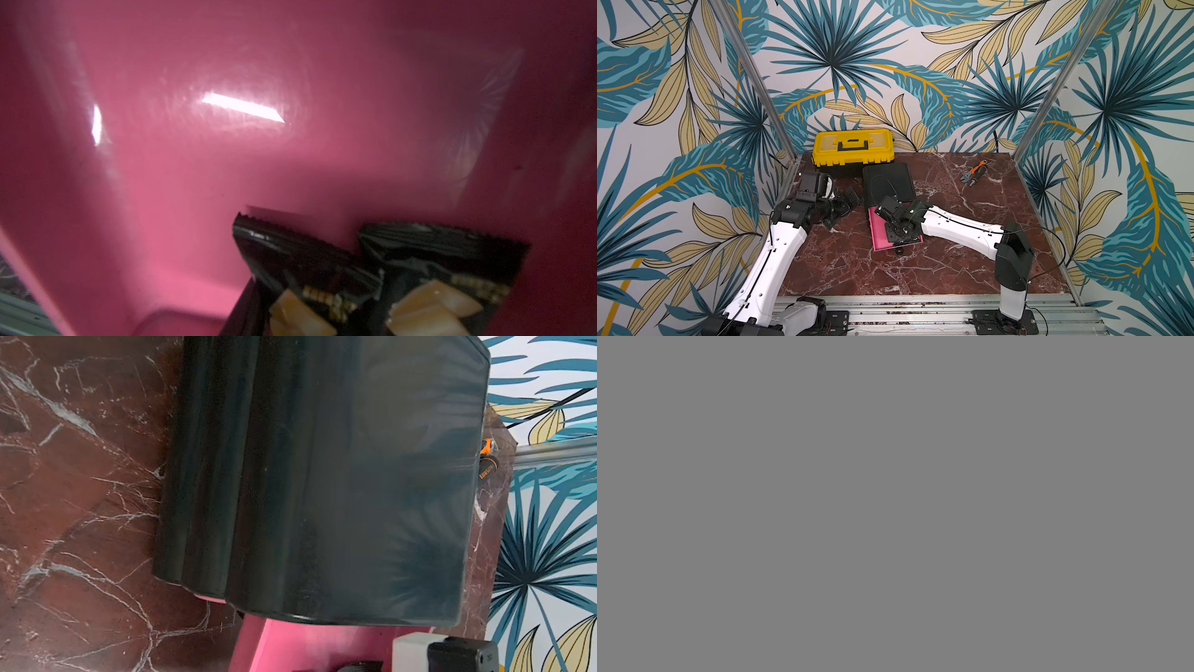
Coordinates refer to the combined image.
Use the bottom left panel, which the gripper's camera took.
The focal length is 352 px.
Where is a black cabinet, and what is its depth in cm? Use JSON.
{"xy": [351, 455], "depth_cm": 17.8}
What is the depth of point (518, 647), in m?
0.738
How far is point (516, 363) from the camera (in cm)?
59.1
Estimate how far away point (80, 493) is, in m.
0.268
